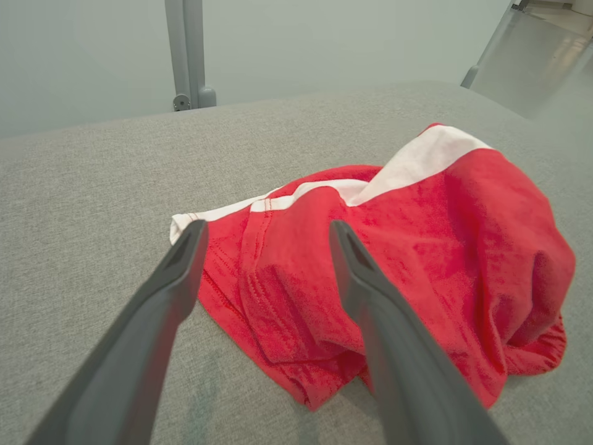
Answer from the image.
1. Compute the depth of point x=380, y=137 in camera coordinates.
364mm
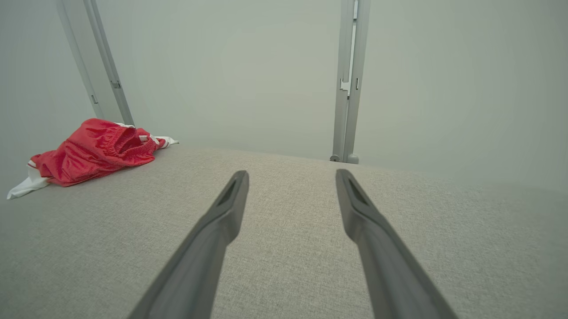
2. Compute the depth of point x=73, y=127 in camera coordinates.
838mm
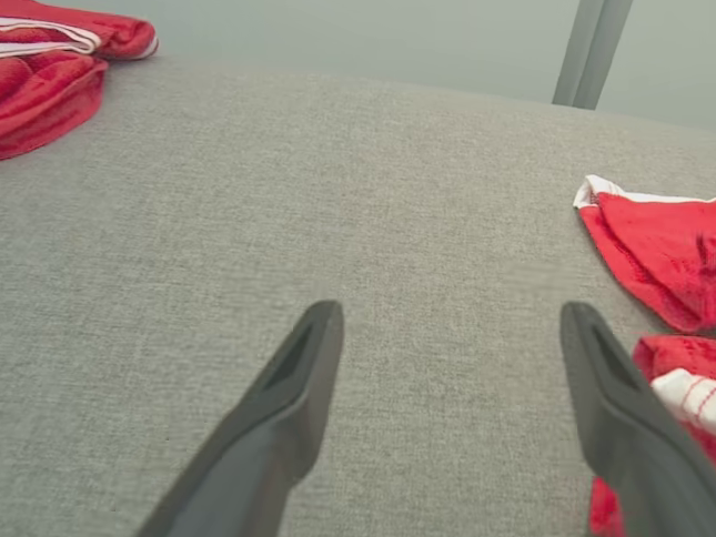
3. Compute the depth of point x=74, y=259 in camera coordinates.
237mm
